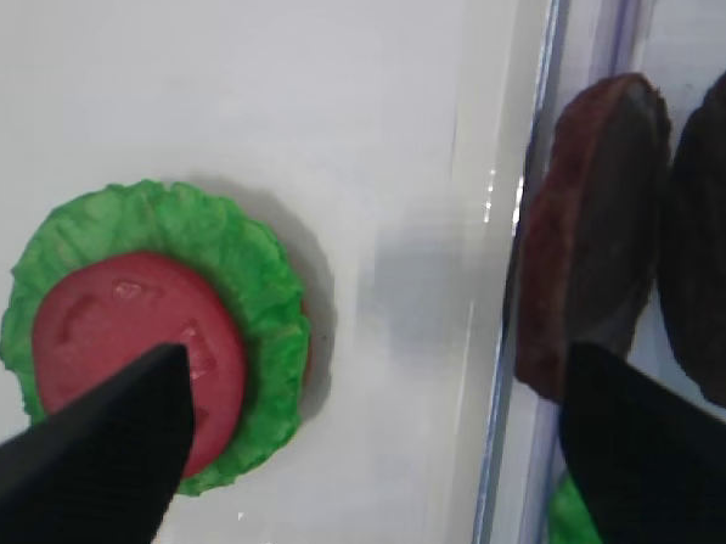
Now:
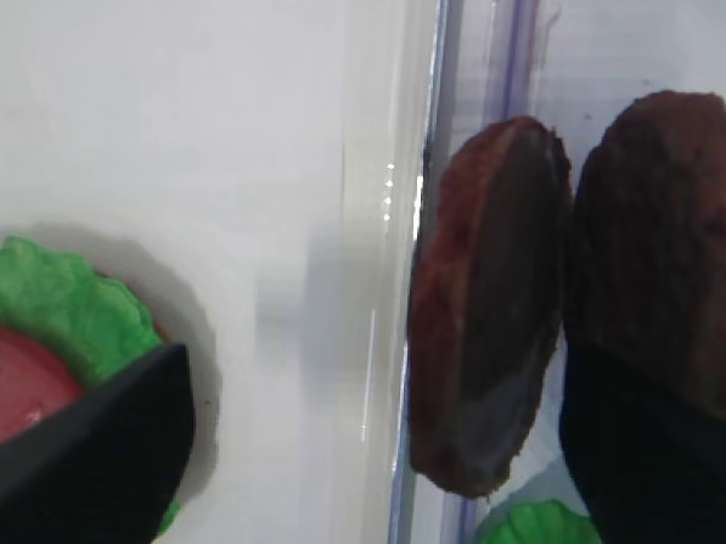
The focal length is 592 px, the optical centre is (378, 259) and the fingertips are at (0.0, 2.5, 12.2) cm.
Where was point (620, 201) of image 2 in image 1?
[718, 154]
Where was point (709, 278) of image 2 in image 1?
out of view
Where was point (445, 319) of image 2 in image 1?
[556, 240]
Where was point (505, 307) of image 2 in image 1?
[607, 243]
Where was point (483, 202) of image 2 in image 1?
[595, 141]
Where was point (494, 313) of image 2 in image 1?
[597, 244]
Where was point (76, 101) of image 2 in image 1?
[230, 72]
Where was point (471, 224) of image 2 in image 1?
[584, 158]
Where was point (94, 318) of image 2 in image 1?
[239, 254]
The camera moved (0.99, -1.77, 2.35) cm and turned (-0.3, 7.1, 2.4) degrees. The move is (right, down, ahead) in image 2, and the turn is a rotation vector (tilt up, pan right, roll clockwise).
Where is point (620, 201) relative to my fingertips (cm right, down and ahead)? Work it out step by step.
Same point in image 1: (718, 154)
Lens distortion: small
Without the rotation = (718, 154) rotated by (0.3, -7.1, -2.4) degrees = (622, 145)
Parallax in y = 145 - 201 = -56 px
Pixels from centre = 145 - 259 = -114 px
Depth = (focal length × move down - pixels from centre × move ahead) / parallax = (592 × (-1.77) - (-114) × 2.35) / (-56) = (-1047.84 - (-267.9)) / (-56) = -779.94 / (-56) = 13.9 cm
Right of the camera = (x - centre x) × depth / focal length = (620 - 378) × 13.9 / 592 = 5.7 cm
Down from the camera = (y - centre y) × depth / focal length = (201 - 259) × 13.9 / 592 = -1.4 cm
From the fingertips = (right, down, depth) - fingertips = (5.7, -1.4, 13.9) - (0.0, 2.5, 12.2) = (5.7, -3.9, 1.7) cm
Would closing now pinch that exact spot? no
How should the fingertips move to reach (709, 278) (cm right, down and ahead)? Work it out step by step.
Same point in image 1: out of view, so can't triangulate
Estimated depth ≈ 10.3 cm
Right of the camera = (x - centre x) × depth / focal length = (709 - 378) × 10.3 / 592 = 5.8 cm
Down from the camera = (y - centre y) × depth / focal length = (278 - 259) × 10.3 / 592 = 0.3 cm
From the fingertips = (right, down, depth) - fingertips = (5.8, 0.3, 10.3) - (0.0, 2.5, 12.2) = (5.8, -2.2, -1.9) cm
Would closing now pinch that exact spot? no
